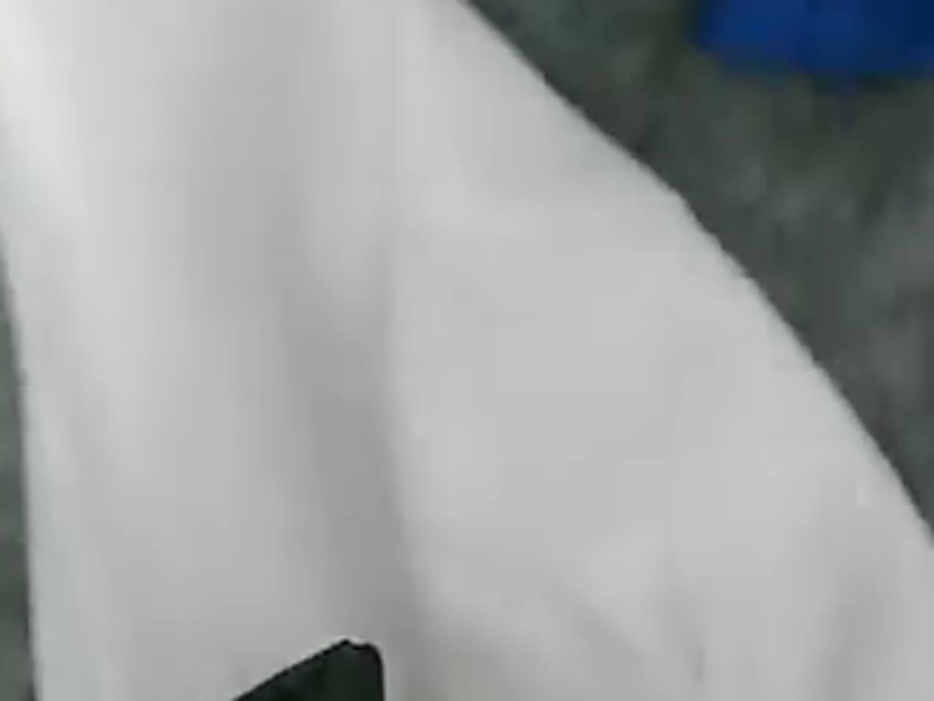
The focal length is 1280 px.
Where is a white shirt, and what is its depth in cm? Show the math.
Pixel: (478, 594)
Edges: (31, 603), (908, 496)
Span in the image = √((908 − 31)² + (603 − 496)²) = 884 px
Real span ≈ 10.1 cm
Distance from the camera = focal length × real span / span in the image = 1280 × 10.1 / 884 = 14.6 cm
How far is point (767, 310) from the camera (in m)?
0.142
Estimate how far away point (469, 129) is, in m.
0.135
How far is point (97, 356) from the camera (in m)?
0.138
